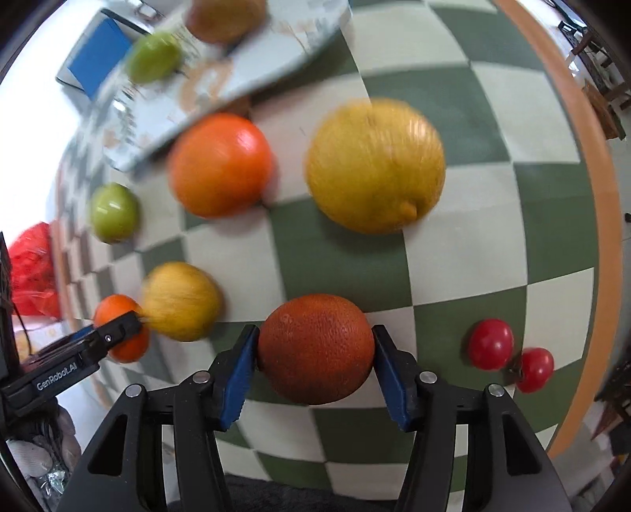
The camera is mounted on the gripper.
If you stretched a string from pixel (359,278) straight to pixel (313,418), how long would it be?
11.9 centimetres.
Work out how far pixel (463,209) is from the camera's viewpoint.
11.3 centimetres.
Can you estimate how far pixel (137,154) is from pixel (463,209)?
27.0 centimetres.
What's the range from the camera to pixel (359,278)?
13.7 centimetres.
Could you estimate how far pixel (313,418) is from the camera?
16.5 centimetres.
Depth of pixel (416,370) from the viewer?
8.0 centimetres.
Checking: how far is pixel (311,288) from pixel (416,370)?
8.3 centimetres.
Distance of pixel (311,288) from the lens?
14.8 centimetres.
